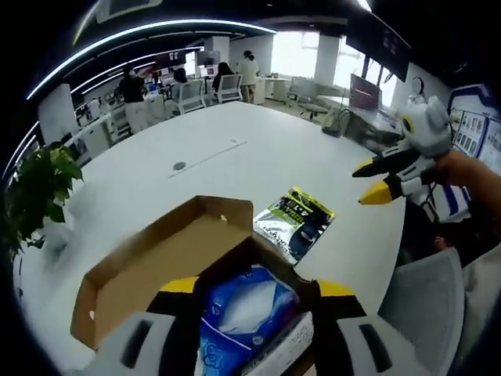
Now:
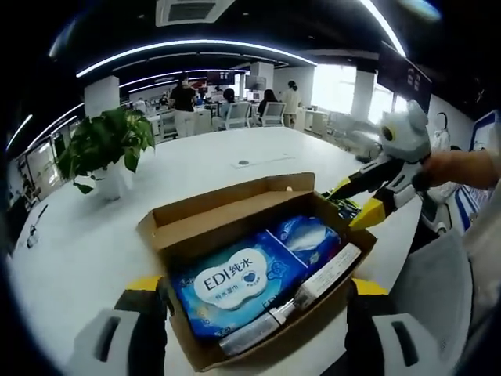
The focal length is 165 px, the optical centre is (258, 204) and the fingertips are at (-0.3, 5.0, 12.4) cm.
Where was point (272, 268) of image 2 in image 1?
[208, 353]
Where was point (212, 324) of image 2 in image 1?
out of view
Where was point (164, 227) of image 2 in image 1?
[102, 292]
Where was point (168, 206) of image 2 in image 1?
[97, 266]
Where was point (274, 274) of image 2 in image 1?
[210, 361]
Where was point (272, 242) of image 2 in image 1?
[202, 323]
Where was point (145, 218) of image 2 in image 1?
[81, 288]
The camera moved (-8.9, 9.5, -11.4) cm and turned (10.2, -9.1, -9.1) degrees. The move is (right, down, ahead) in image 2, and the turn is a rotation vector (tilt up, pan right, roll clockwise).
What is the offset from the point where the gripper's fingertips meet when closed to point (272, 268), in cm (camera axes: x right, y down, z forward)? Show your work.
Match in image 1: (208, 353)
Lens distortion: too large to triangulate
Depth ≈ 21.7 cm
Right of the camera ≈ 2.0 cm
Down from the camera ≈ 8.9 cm
Offset = (right, down, depth) − fingertips = (2.0, 8.9, 21.7) − (-0.3, 5.0, 12.4) = (2.3, 3.9, 9.3) cm
Is that point where the fingertips would close? no
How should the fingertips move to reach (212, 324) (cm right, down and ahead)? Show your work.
Match in image 1: out of view, so can't triangulate
Depth ≈ 15.9 cm
Right of the camera ≈ -5.6 cm
Down from the camera ≈ 14.8 cm
Offset = (right, down, depth) − fingertips = (-5.6, 14.8, 15.9) − (-0.3, 5.0, 12.4) = (-5.3, 9.8, 3.5) cm
Is that point where the fingertips would close? no
